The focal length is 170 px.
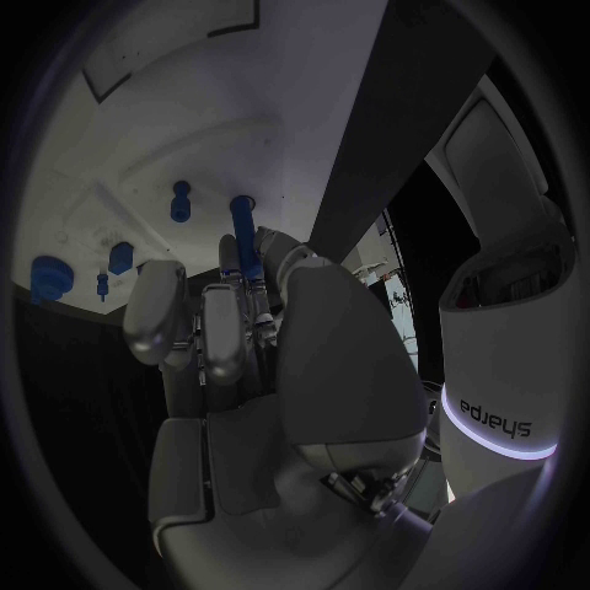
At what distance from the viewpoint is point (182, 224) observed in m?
0.119

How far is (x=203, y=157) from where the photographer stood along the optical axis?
79 millimetres

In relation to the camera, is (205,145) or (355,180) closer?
(205,145)

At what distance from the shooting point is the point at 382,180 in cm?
15.7

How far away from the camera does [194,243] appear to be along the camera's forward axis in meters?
0.151

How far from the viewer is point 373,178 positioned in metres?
0.152

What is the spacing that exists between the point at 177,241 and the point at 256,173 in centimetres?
9.4

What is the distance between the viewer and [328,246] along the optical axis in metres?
0.291

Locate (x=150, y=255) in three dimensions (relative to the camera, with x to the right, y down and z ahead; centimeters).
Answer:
(-14.1, -3.2, 13.1)

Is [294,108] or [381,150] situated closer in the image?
[294,108]

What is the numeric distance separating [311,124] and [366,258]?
5.174 ft

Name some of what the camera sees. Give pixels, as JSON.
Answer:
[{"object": "slender blue peg", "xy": [243, 232]}, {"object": "white board", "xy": [184, 112]}]

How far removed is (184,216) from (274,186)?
0.071 m

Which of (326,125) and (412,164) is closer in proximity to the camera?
(326,125)

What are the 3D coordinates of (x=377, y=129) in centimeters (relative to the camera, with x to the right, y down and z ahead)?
(7.0, -10.5, 9.7)

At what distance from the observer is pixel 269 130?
8.0 cm

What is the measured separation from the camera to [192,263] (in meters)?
0.184

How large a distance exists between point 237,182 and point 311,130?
60 mm
